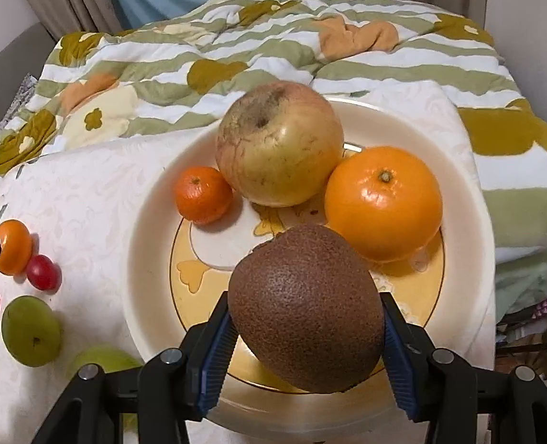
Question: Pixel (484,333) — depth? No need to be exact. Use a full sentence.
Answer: The distance between the lens and pixel (484,333) is 11 centimetres.

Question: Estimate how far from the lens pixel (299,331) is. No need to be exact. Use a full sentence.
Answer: Pixel (299,331) sits 8 centimetres from the camera.

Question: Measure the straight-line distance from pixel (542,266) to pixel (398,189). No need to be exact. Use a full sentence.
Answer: Going straight from pixel (542,266) to pixel (398,189) covers 42 centimetres.

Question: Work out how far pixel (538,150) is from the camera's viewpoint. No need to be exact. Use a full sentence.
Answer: Along the camera's viewing axis, pixel (538,150) is 25 centimetres out.

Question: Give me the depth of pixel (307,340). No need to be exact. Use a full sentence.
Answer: In camera coordinates, pixel (307,340) has a depth of 8 centimetres.

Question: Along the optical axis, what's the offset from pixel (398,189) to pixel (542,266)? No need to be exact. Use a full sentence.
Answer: Behind pixel (398,189), at a greater camera distance, sits pixel (542,266), by 20 centimetres.

